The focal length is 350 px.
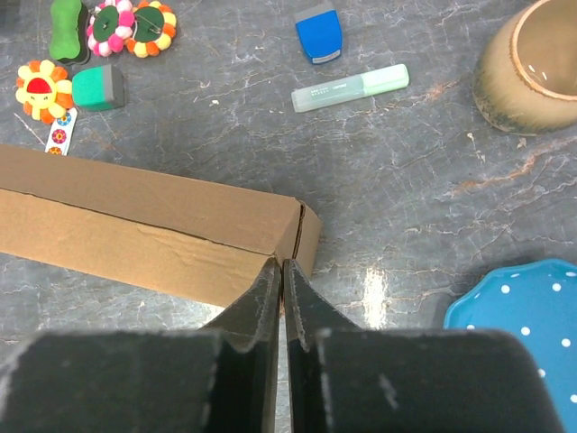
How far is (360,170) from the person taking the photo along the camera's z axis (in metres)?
0.36

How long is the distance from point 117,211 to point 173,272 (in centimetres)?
4.6

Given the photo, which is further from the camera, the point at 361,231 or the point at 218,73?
the point at 218,73

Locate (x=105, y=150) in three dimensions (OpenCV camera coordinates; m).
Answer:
(-0.209, -0.077, 0.401)

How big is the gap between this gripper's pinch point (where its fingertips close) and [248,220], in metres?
0.05

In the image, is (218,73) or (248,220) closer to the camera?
(248,220)

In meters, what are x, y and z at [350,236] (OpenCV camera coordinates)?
(0.063, 0.019, 0.354)

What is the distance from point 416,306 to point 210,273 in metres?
0.24

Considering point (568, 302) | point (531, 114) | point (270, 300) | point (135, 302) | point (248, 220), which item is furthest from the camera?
point (135, 302)

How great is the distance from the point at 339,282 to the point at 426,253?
8.9cm

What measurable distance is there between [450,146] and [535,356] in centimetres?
20.7

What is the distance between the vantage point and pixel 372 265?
13.72 inches

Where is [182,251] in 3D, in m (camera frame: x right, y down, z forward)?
(-0.053, 0.017, 0.180)

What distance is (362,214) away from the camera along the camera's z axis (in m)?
0.35

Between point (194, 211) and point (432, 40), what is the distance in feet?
1.03

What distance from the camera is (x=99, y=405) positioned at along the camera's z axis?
0.098 feet

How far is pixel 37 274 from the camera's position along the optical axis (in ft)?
1.31

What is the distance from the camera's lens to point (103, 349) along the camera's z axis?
3.3 centimetres

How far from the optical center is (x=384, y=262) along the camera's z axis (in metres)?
0.35

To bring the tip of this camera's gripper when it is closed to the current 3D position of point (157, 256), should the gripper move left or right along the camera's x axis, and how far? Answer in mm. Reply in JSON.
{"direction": "left", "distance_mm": 66}

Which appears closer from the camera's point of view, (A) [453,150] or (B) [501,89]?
(B) [501,89]

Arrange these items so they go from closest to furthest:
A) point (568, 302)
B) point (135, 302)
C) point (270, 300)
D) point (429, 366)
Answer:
point (429, 366) < point (270, 300) < point (568, 302) < point (135, 302)

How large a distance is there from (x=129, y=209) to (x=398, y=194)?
253mm

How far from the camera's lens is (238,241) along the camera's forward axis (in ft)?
0.57

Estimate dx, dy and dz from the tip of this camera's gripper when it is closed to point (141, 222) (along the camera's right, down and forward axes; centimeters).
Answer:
(-7.5, -1.8, 3.5)

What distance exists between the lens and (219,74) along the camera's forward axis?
1.275ft

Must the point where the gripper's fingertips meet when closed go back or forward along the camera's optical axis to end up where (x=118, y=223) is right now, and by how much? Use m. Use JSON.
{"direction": "forward", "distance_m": 0.038}
